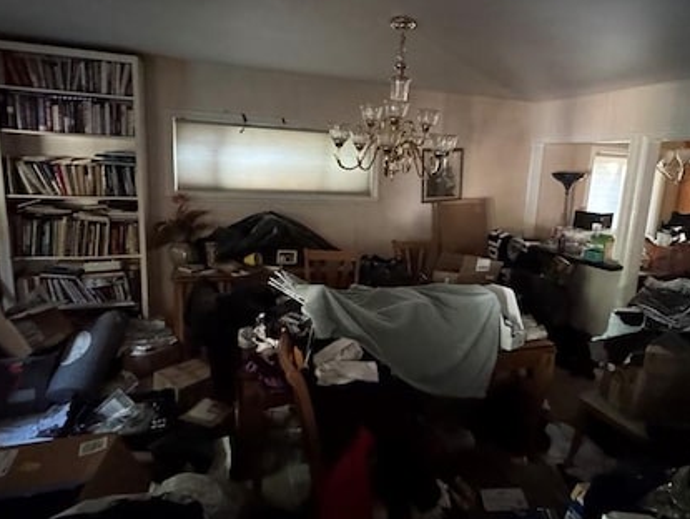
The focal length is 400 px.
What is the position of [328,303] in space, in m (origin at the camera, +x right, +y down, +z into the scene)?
(-0.05, 0.15, 1.40)

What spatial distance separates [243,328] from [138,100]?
4.80ft

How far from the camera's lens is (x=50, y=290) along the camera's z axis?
7.46 ft

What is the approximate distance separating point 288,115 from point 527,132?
1.87m

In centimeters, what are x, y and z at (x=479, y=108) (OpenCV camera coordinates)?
(106, -118, 296)

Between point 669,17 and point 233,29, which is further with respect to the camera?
point 233,29

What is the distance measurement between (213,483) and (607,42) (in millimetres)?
2184

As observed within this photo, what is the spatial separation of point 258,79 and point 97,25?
895mm

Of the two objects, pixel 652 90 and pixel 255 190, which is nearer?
pixel 652 90

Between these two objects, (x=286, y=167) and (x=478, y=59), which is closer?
(x=478, y=59)

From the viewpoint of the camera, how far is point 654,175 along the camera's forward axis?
7.31 ft

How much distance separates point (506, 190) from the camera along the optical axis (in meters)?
3.14

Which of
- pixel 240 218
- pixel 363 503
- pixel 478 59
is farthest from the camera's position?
pixel 240 218

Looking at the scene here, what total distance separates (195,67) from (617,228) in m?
2.74

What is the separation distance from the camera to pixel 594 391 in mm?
1548

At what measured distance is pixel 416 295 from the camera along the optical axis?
148 cm

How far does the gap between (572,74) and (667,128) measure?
0.57 meters

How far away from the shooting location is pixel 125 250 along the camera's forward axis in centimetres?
242

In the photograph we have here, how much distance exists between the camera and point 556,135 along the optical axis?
2745mm

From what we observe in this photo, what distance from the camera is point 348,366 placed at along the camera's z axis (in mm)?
1251

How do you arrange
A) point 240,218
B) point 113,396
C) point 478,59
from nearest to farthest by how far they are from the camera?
point 113,396 < point 478,59 < point 240,218

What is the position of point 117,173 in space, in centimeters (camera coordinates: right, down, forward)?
(-124, -48, 230)

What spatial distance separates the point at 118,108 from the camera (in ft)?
7.39
